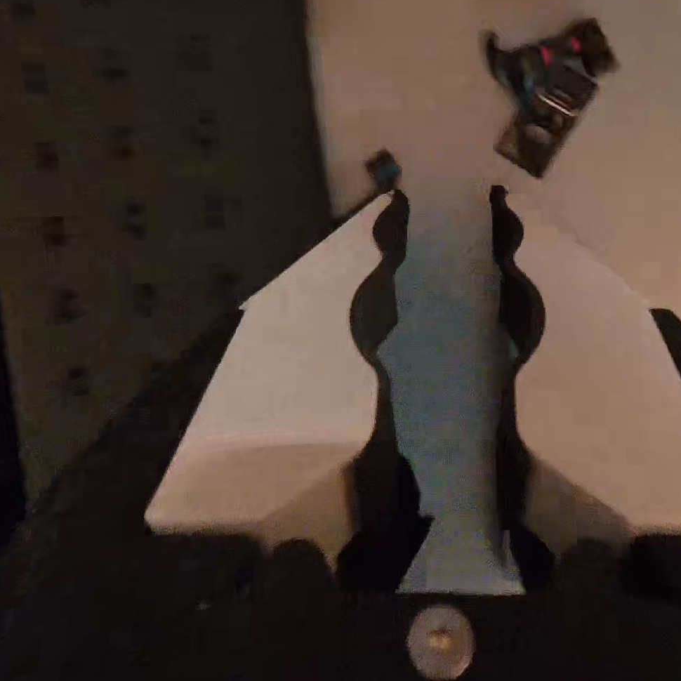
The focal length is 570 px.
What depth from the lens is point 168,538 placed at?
0.070 m

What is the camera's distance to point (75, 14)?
6.23 inches

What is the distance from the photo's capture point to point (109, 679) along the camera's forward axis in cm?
5.7

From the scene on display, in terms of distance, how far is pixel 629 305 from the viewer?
3.44 inches

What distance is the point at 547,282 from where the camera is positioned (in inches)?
3.68

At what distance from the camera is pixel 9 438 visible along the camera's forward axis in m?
0.268
